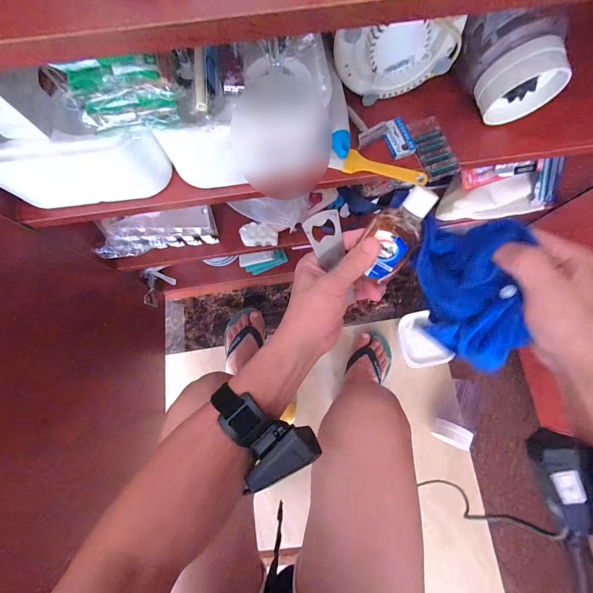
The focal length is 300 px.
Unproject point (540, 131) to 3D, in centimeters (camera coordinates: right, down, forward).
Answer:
(36.7, -24.8, 45.6)

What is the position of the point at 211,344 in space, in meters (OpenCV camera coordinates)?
(-0.240, 0.134, 0.858)

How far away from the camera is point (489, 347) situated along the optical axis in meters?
0.271

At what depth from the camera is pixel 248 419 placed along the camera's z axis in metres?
0.268

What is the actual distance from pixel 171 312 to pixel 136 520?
2.287ft

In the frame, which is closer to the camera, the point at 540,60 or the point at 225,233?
the point at 540,60

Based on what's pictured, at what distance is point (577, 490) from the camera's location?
0.227 metres

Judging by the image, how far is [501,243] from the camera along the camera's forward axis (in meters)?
0.255

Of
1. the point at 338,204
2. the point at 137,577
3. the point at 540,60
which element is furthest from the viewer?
the point at 338,204

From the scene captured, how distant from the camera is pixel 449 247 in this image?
0.275 meters

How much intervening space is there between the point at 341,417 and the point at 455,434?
0.523 metres

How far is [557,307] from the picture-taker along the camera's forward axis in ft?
0.734

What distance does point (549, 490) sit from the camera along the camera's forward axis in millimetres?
235

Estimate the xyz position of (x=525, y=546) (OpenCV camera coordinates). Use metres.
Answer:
(0.565, 0.616, 0.749)

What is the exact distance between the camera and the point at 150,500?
24.6 centimetres

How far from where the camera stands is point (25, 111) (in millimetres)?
265

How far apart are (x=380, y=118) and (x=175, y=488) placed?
0.473 m

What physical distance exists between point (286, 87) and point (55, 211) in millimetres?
330

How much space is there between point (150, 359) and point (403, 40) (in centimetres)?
75.5

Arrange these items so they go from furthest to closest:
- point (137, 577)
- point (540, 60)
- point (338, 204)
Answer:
point (338, 204), point (540, 60), point (137, 577)

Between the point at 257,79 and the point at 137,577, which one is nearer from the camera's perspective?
the point at 137,577

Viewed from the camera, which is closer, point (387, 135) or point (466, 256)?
point (466, 256)

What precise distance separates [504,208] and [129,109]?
623 millimetres
